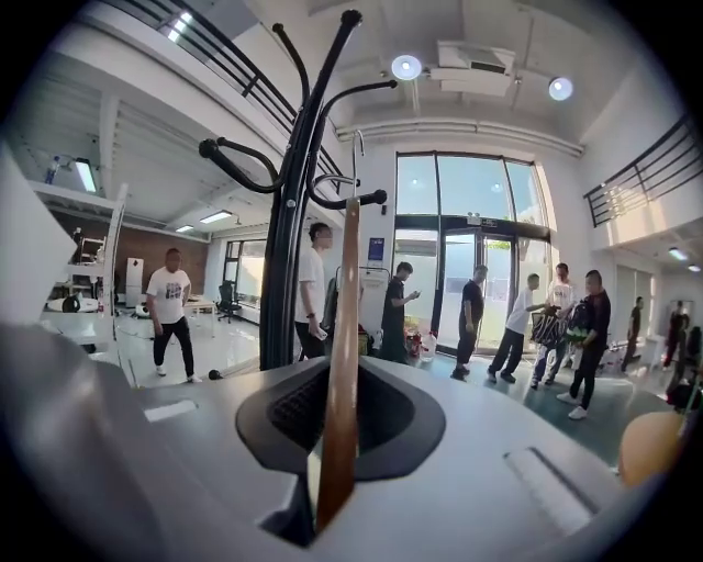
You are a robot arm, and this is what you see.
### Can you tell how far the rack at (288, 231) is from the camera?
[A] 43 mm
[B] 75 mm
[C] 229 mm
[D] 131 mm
C

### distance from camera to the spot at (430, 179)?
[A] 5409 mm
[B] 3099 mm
B

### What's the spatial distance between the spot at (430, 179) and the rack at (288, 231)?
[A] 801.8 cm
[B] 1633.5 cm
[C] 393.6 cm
C

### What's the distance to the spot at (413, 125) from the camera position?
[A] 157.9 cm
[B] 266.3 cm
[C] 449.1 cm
B

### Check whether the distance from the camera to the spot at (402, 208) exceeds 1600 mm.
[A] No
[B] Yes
B

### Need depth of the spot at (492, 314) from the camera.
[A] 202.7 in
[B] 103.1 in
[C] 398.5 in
B

